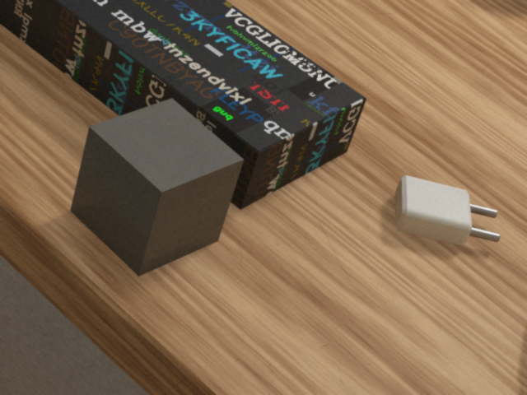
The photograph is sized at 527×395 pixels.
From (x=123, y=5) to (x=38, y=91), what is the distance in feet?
0.204

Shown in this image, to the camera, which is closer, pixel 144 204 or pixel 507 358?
pixel 144 204

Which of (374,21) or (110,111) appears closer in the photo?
(110,111)

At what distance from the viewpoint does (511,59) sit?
0.843 m

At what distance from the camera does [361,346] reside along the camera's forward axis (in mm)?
613

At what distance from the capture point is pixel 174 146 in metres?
0.608

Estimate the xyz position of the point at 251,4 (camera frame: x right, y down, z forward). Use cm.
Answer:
(-0.7, -11.3, 81.4)

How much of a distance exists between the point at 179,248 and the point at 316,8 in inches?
10.13

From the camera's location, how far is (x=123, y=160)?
1.947ft

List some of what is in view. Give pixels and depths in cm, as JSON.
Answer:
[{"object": "plug", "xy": [438, 211], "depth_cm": 67.9}]

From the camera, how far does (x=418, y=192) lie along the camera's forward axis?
27.08 inches

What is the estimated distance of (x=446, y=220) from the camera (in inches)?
26.64

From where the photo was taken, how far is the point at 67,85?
2.316 ft

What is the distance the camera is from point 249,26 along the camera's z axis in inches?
28.53

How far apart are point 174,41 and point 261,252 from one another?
12.3 cm

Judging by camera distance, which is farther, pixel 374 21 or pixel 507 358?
pixel 374 21

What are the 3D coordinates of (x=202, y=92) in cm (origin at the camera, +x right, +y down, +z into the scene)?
(-2.9, -5.0, 66.8)

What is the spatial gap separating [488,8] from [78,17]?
30.6 cm
